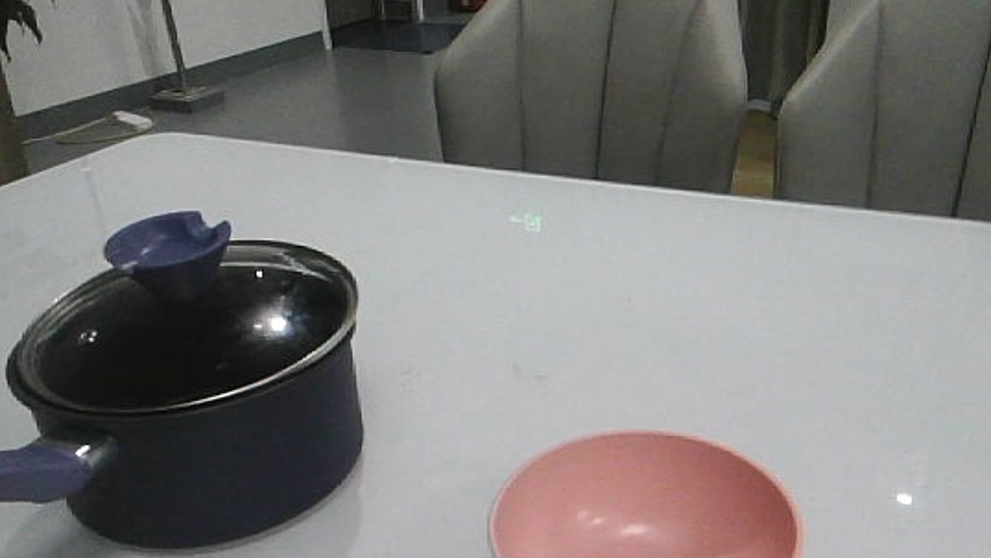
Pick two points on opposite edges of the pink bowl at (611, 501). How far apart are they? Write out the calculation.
True size ≈ 13.1 cm
Opposite edges: (489, 526), (799, 530)
Size in the image = √((799 − 489)² + (530 − 526)²) = 310 px
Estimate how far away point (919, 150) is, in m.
1.25
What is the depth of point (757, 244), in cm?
80.0
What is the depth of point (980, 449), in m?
0.53
